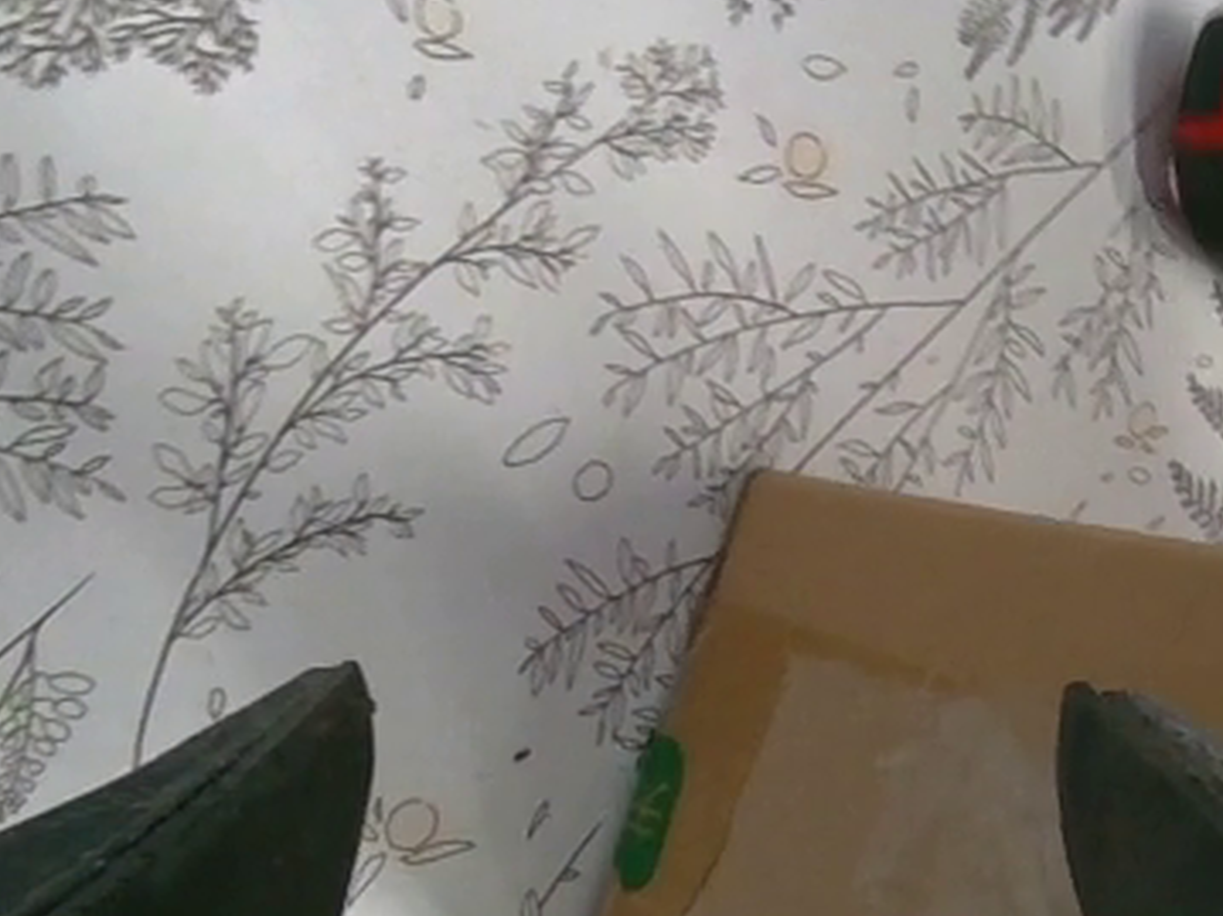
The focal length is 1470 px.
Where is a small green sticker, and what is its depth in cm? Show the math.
Location: (652, 798)
Opposite edges: (631, 890), (669, 738)
Size in pixels = √((669 − 631)² + (890 − 738)²) = 157 px
True size ≈ 2.4 cm
Distance from the camera = focal length × true size ÷ size in pixels = 1470 × 2.4 ÷ 157 = 22.5 cm
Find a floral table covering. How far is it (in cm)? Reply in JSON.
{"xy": [120, 182], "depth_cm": 16.9}
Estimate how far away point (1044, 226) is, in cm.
26.5
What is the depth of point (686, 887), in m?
0.21
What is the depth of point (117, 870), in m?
0.09
